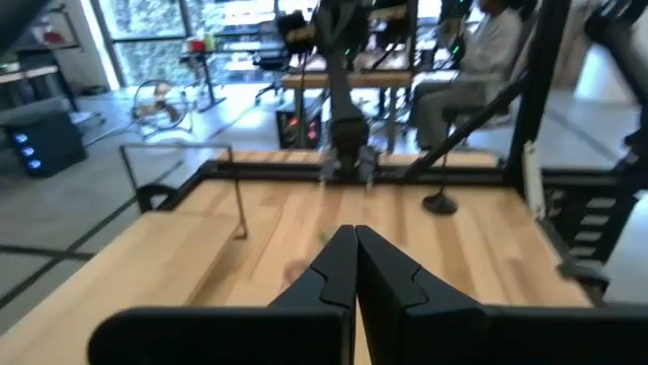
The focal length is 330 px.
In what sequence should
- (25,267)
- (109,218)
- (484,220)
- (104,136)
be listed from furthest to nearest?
(104,136) → (109,218) → (25,267) → (484,220)

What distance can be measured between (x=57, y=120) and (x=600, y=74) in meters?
5.682

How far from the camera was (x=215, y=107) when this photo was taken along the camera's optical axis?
175.24 inches

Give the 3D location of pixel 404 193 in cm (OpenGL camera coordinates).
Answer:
(17.4, -1.7, -73.1)

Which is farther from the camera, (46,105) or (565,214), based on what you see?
(46,105)

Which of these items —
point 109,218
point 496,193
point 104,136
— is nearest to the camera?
point 496,193

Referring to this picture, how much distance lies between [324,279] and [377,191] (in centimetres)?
68.9

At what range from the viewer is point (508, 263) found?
1.701 feet

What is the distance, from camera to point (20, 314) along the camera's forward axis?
1588mm

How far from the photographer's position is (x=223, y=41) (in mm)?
4338

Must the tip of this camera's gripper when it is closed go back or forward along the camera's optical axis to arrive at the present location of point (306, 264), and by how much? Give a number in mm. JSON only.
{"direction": "forward", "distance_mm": 433}

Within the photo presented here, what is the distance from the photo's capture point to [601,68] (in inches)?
147.14

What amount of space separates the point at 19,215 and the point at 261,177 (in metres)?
2.643

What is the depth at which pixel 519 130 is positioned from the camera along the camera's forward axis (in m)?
0.661

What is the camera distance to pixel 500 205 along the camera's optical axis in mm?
663

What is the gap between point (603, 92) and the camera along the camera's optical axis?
3.780 m

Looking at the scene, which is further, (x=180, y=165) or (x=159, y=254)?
(x=180, y=165)

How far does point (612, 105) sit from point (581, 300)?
470.6 centimetres

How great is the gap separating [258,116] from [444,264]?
12.376 feet

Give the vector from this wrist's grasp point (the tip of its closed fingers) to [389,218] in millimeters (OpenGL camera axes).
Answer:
(114, -46, -537)

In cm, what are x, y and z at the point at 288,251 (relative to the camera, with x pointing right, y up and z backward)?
(-6.7, -11.7, -57.6)

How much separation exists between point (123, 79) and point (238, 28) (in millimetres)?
1936

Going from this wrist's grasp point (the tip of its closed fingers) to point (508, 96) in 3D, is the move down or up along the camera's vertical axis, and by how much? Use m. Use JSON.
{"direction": "up", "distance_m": 0.191}

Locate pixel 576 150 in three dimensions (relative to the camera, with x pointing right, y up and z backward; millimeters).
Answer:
(2151, 298, -2786)

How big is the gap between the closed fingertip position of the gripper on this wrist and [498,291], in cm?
45.2

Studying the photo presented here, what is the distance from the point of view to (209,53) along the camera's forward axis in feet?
13.093

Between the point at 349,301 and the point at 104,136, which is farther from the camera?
the point at 104,136
